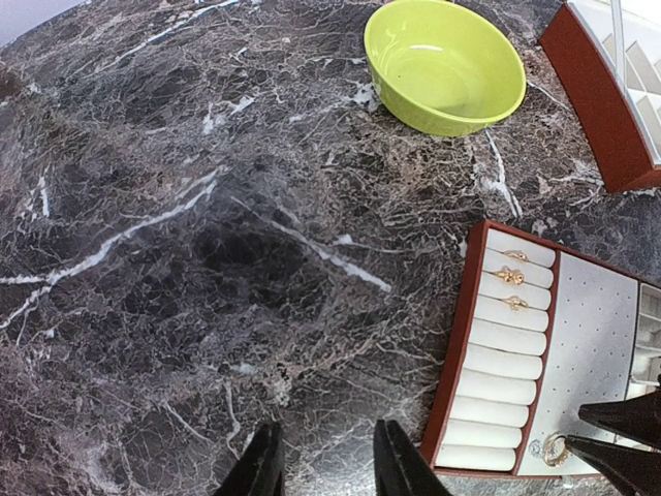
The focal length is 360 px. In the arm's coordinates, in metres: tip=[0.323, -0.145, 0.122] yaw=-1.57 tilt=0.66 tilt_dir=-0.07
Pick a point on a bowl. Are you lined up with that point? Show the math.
Bowl: pixel (448, 74)
Spot straight below the gripper: (319, 385)
Offset right in the picture ≈ 0.102 m
Offset up in the picture ≈ 0.216 m
Picture right, in the arm's axes = (cos(yaw), sin(yaw)) = (cos(-1.57), sin(-1.57)) = (0.001, -1.000)
Picture up, in the arm's axes = (-sin(yaw), cos(yaw)) = (1.000, 0.001)
Move = offset right · picture right + offset up · picture up = 0.102 · (0.001, -1.000) + 0.216 · (1.000, 0.001) = (0.216, -0.102) m
Goal = tip + move = (0.323, -0.145) + (0.216, -0.102) = (0.539, -0.247) m
Distance to move = √(0.216² + (-0.102)²) = 0.239 m
Lined up (within 0.02 m)? 0.239 ≥ 0.02, so no
